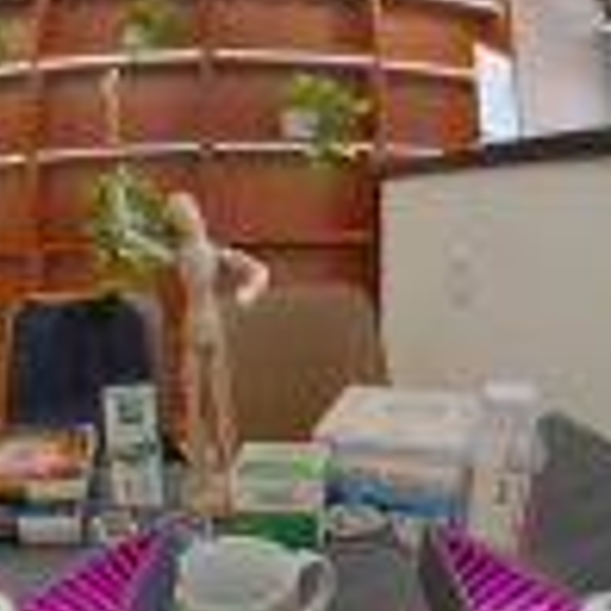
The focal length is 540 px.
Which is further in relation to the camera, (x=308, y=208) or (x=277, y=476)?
(x=308, y=208)

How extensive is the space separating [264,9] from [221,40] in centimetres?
28.1

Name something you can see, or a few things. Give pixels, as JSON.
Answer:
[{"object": "mug", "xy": [252, 607]}, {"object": "white bottle", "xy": [508, 464]}]

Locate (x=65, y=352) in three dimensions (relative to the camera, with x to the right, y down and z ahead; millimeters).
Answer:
(-540, 104, 1142)

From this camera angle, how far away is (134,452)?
1.736 feet

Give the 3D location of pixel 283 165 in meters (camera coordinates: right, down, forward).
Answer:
(-0.106, -0.692, 2.626)

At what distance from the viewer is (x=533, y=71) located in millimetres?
2648

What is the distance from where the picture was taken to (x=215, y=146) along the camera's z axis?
2.42m

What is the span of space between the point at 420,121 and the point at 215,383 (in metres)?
2.48

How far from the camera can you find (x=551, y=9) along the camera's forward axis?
260.9cm

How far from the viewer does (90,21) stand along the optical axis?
2.30 metres

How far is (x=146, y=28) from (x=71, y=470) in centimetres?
233.3

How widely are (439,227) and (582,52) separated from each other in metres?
2.47

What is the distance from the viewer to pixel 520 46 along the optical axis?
260.9 centimetres

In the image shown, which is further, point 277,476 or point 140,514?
point 140,514

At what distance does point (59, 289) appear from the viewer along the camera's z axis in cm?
257.1

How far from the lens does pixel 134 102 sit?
2424 millimetres

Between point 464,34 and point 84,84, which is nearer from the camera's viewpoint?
point 84,84
